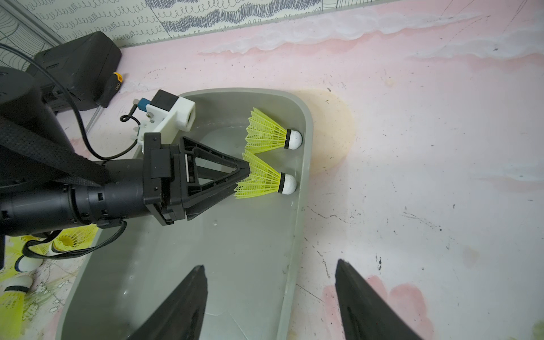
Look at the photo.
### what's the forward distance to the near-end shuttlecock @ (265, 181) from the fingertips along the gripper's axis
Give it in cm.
14.8 centimetres.

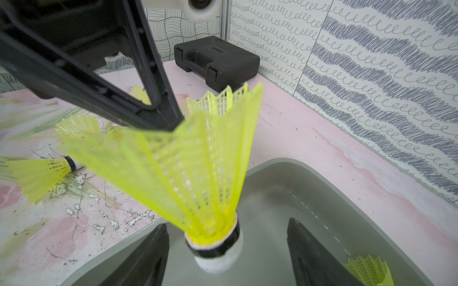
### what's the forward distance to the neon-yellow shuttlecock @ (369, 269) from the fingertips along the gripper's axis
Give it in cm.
5.1 centimetres.

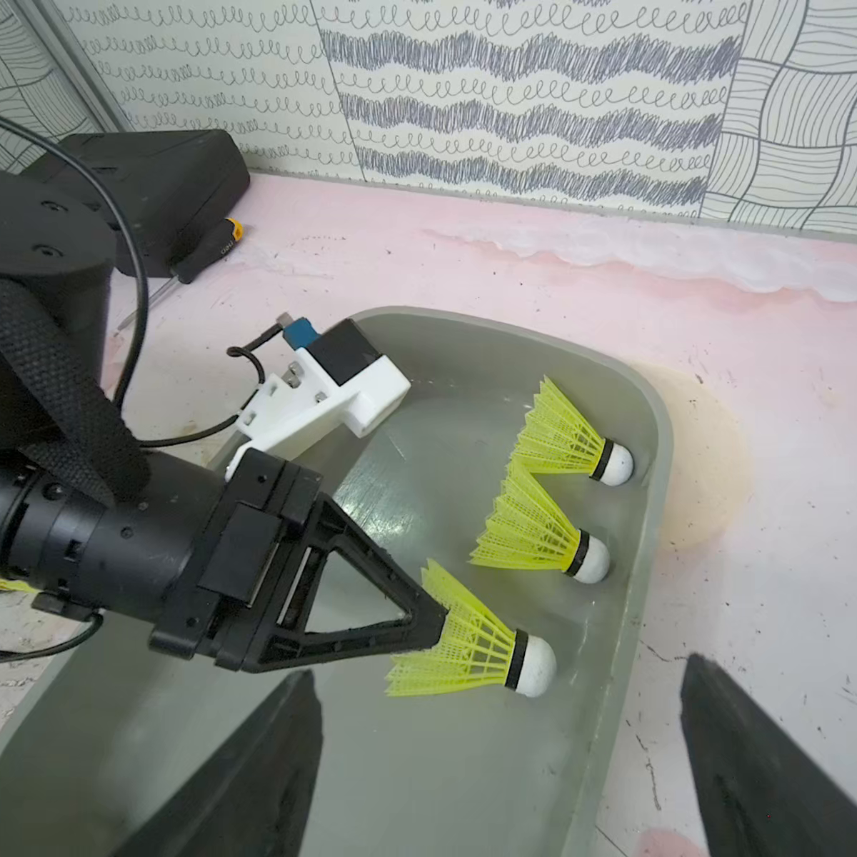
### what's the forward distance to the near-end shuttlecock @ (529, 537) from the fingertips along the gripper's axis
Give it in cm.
15.1 centimetres.

